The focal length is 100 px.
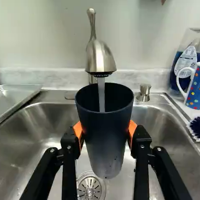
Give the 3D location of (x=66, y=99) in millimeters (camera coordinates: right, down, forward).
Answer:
(-138, 0, 413)

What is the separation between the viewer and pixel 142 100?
15.12 inches

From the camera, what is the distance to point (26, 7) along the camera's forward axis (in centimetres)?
37.5

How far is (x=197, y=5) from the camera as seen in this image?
31.2 centimetres

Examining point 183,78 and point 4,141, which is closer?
point 4,141

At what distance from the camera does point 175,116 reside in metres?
0.31

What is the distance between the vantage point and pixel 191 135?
0.781 feet

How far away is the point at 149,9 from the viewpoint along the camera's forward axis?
0.34 meters

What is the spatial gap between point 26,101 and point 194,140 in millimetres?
541

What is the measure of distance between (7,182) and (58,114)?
25.4 centimetres

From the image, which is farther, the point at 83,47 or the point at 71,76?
the point at 71,76

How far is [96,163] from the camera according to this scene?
0.493ft

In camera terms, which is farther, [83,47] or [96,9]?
[83,47]

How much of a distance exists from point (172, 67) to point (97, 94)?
39.4 centimetres

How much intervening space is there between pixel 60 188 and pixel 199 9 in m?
0.78

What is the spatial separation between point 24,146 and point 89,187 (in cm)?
28.1

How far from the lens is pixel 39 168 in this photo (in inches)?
3.89

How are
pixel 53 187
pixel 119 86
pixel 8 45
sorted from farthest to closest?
pixel 8 45, pixel 53 187, pixel 119 86

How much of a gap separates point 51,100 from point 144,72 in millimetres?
411

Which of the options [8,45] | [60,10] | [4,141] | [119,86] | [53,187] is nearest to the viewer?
[119,86]

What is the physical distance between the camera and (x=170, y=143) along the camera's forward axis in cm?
29.8

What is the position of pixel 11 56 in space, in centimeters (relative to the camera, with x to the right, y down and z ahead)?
(-40.9, -20.0, 47.8)

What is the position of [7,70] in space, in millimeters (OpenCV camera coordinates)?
(-439, -139, 491)
